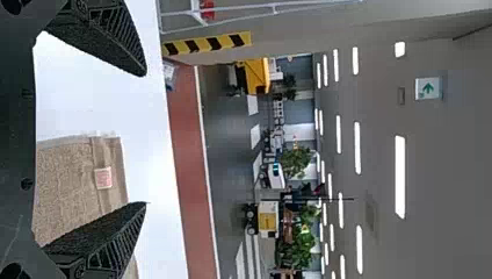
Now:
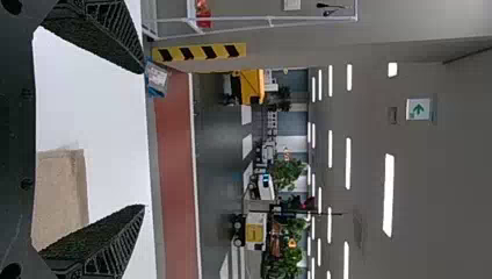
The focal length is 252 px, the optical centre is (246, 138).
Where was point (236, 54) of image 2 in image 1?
[241, 43]
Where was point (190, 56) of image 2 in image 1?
[196, 48]
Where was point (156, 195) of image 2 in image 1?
hidden
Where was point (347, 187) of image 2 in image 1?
[357, 172]
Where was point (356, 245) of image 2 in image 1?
[369, 229]
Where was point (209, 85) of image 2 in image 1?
[214, 77]
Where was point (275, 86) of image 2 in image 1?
[280, 75]
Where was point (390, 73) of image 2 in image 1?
[397, 54]
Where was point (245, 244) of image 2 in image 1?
[258, 232]
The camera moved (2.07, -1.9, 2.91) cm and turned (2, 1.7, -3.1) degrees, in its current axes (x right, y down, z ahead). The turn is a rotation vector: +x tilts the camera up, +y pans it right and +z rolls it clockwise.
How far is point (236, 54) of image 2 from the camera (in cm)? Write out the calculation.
Same point in image 1: (241, 43)
Lens distortion: small
Without the rotation = (241, 43) rotated by (-2, -1.7, 3.1) degrees = (238, 53)
Disparity in x = 238 - 236 = 2 px, too small to triangulate
Depth by eye ≈ 199.6 cm
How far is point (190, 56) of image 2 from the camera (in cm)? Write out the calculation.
Same point in image 1: (196, 48)
Lens distortion: small
Without the rotation = (196, 48) rotated by (-2, -1.7, 3.1) degrees = (194, 55)
Disparity in x = 194 - 190 = 4 px, too small to triangulate
Depth by eye ≈ 206.2 cm
